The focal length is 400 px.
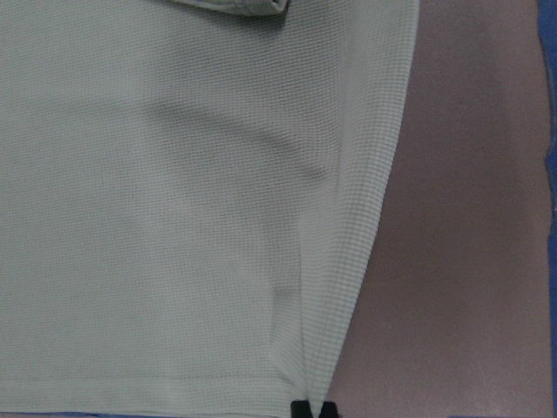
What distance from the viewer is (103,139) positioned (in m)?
0.251

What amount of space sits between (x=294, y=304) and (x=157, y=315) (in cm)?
8.7

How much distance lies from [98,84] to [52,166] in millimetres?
61

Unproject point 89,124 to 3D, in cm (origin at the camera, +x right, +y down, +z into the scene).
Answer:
(-11.9, -5.2, 25.2)

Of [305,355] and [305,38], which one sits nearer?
[305,355]

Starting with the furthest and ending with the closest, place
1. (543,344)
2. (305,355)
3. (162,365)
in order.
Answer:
(162,365) > (543,344) > (305,355)

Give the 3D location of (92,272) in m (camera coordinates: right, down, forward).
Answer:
(-0.118, 0.041, 0.255)

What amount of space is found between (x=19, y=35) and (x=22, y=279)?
159 millimetres

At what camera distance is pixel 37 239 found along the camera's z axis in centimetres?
26.2

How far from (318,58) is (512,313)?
0.173 m

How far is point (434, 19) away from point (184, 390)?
0.836 ft

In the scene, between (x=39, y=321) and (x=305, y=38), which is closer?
(x=305, y=38)

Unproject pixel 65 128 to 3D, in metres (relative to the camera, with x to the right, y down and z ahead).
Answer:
(-0.136, -0.050, 0.255)

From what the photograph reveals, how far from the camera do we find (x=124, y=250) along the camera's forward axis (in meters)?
0.251

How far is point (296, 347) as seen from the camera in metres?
0.210

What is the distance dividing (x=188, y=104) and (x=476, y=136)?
6.36 inches

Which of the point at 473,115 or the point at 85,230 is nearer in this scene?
the point at 473,115

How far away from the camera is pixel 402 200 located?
8.69 inches

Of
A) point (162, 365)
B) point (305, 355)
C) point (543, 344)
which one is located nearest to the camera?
point (305, 355)

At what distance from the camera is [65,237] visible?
0.258 meters

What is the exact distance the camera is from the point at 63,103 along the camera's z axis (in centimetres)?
25.5

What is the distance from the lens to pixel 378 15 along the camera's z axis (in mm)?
194

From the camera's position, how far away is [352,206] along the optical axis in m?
0.174
